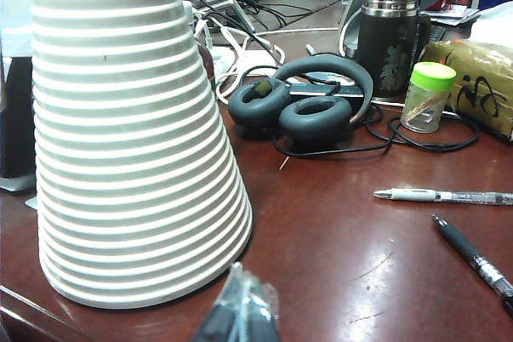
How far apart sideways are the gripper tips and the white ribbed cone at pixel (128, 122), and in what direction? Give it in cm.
left: 8.3 cm

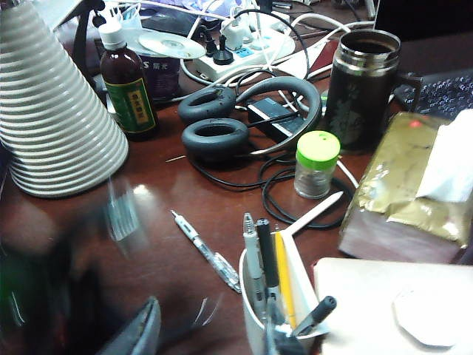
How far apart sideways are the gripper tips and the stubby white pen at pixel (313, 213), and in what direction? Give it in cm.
right: 9.4 cm

